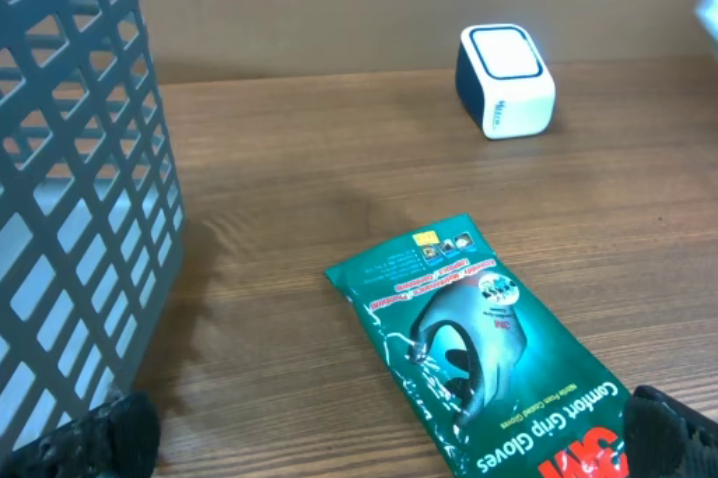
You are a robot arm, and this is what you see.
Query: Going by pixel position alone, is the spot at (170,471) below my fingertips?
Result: Yes.
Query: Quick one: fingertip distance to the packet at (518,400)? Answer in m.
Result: 0.216m.
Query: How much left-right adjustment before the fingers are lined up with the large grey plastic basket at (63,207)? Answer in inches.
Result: Left by 5.6in.
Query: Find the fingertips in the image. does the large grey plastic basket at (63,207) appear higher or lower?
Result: Higher.
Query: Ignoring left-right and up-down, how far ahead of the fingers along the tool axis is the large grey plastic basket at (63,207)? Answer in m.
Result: 0.111m.
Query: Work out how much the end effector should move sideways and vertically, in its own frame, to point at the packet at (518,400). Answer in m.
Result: Right by 0.079m and down by 0.138m.
